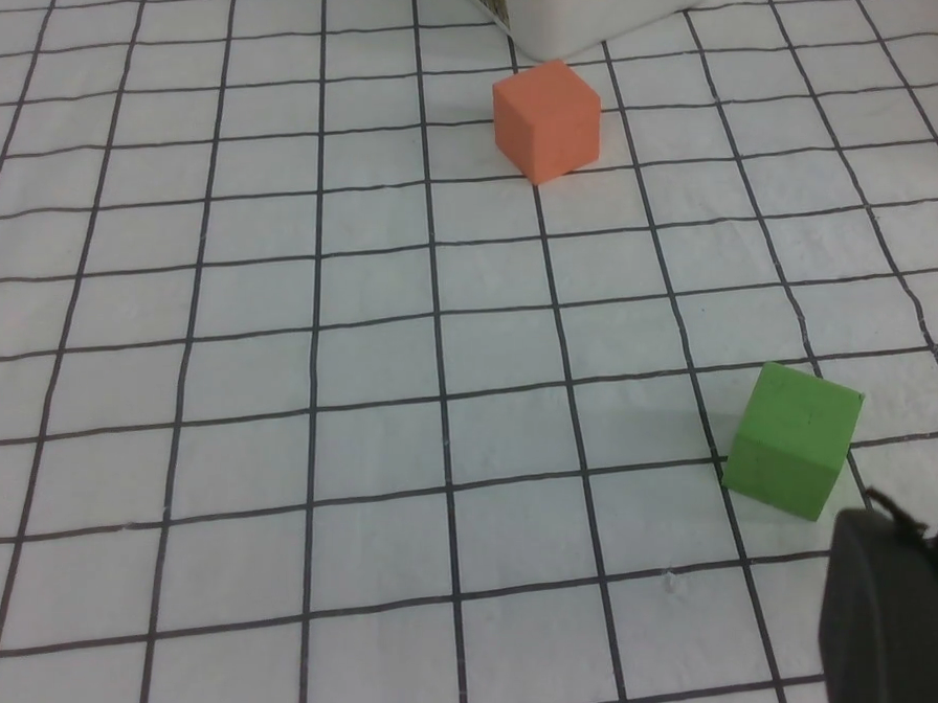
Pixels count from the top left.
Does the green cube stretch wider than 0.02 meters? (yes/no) yes
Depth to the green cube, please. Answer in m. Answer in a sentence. From where the picture was taken, the green cube is about 0.305 meters away.
